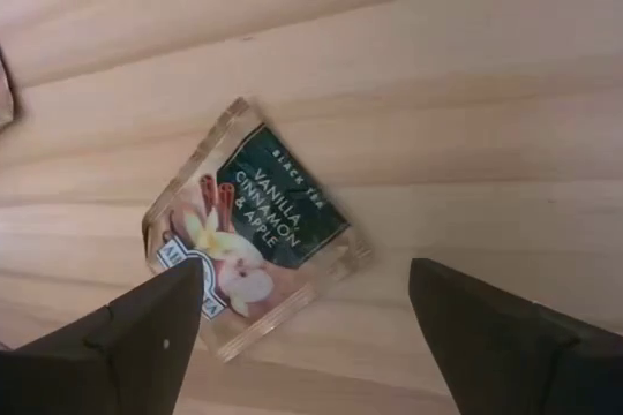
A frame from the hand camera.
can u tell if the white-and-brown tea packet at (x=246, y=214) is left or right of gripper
left
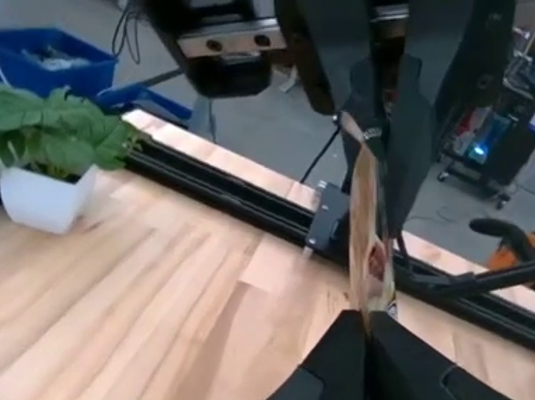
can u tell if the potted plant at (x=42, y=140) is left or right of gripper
left
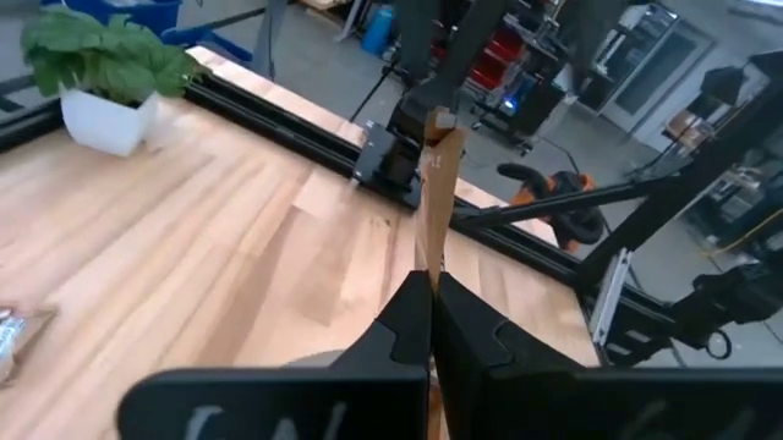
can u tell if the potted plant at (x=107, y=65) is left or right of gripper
left
